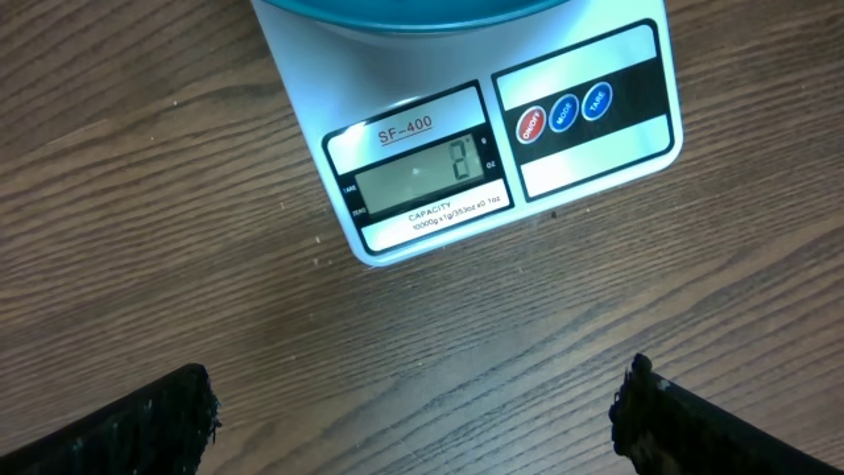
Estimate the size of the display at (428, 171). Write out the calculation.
True span ~ 5.2 cm
Edge pixels: (362, 194), (478, 155)
Span in the image = sqrt((478 - 362)**2 + (194 - 155)**2) = 122 px
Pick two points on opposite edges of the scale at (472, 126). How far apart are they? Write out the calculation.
True span ~ 16.0 cm
Edge pixels: (303, 133), (682, 133)
Span in the image = 682 - 303 = 379 px
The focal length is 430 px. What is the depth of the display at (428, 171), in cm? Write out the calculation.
Distance from the camera = focal length * true span / span in the image = 430 * 5.2 / 122 = 18.3 cm
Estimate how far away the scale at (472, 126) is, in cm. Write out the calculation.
Distance from the camera = focal length * true span / span in the image = 430 * 16.0 / 379 = 18.2 cm
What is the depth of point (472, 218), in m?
0.19
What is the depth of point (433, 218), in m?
0.19
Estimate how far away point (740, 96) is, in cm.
19.6
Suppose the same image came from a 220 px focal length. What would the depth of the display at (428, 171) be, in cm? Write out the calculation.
Distance from the camera = focal length * true span / span in the image = 220 * 5.2 / 122 = 9.4 cm
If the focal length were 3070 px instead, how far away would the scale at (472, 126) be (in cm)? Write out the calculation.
Distance from the camera = focal length * true span / span in the image = 3070 * 16.0 / 379 = 129.6 cm
